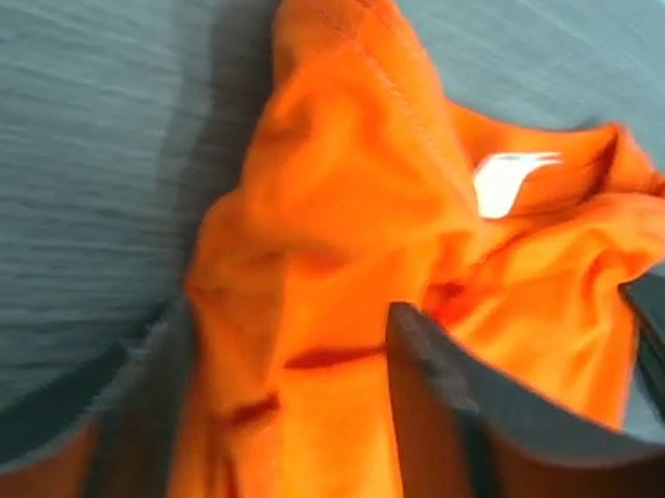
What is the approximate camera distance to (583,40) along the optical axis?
264 millimetres

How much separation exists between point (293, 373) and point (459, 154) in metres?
0.062

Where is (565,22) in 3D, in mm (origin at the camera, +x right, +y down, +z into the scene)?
(84, -82, 253)

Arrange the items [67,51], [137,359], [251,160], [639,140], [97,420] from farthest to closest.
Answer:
[639,140] → [251,160] → [67,51] → [137,359] → [97,420]

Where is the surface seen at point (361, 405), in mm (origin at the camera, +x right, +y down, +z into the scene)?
(6, 33, 151)

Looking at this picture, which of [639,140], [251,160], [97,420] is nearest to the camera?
[97,420]

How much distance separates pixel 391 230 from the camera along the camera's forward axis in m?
0.147

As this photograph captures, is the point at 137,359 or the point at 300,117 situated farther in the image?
the point at 300,117

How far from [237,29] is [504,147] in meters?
0.107

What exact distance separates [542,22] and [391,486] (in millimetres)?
164

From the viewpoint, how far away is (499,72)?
225mm

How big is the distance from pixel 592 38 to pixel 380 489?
7.68 inches

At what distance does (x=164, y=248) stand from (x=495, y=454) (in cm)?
9.4

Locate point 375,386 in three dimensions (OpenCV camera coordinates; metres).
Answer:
(0.009, 0.029, 0.150)

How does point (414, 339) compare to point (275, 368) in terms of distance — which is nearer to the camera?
point (414, 339)

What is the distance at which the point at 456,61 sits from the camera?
8.22 inches

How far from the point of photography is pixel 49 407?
0.280ft

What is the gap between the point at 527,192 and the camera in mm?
237

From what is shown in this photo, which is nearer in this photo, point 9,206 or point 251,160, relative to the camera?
point 9,206

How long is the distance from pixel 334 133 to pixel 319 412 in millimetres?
57

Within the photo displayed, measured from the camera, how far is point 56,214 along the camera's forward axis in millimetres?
127

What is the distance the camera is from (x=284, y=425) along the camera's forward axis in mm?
142

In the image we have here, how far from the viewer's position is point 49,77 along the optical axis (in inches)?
4.81
